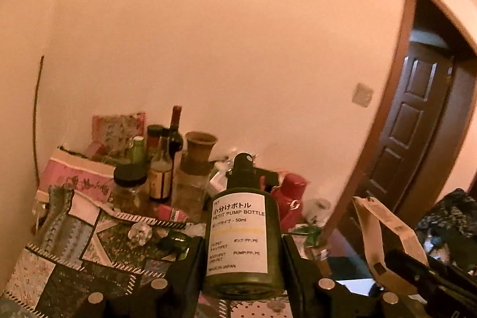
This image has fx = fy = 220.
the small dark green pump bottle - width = 3.4 cm
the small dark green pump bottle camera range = 9.3 cm
